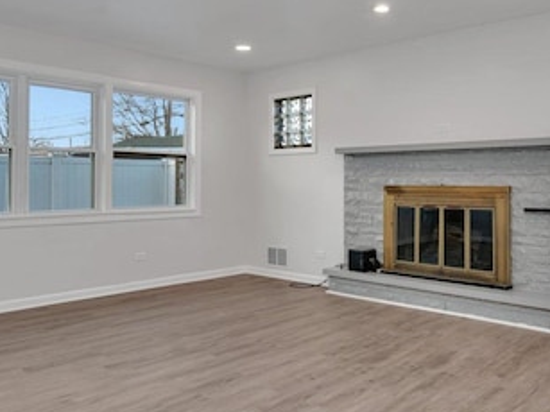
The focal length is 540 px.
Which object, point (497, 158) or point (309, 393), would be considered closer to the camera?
point (309, 393)

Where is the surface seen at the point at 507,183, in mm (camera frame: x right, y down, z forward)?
(2186, -218, 5013)

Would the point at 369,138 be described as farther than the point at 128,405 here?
Yes

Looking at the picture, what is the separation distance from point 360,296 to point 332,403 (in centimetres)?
280

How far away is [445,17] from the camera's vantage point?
4.87 m

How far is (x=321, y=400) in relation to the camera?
317 centimetres

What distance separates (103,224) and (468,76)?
163 inches

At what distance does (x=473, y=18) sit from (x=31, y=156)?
4542 mm

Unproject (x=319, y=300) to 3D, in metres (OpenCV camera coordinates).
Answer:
(0.48, 0.98, 5.76)

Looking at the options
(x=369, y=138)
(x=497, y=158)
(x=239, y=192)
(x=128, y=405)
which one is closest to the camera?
(x=128, y=405)

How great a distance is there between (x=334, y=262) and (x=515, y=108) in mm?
2688

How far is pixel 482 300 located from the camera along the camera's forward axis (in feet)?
15.9

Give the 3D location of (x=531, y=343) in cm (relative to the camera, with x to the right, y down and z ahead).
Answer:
(199, 106, 423)

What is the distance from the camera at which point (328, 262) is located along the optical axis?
21.6 ft

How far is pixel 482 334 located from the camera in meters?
4.47

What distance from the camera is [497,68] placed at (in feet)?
16.6

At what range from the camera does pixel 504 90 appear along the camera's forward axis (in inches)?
198

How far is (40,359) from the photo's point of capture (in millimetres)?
3908

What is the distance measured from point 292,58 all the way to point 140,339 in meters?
3.81

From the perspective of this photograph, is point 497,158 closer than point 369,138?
Yes

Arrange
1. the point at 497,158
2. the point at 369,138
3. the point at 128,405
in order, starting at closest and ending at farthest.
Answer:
the point at 128,405 < the point at 497,158 < the point at 369,138

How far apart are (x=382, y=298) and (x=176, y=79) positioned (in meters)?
3.56

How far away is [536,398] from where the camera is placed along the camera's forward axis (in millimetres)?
3172
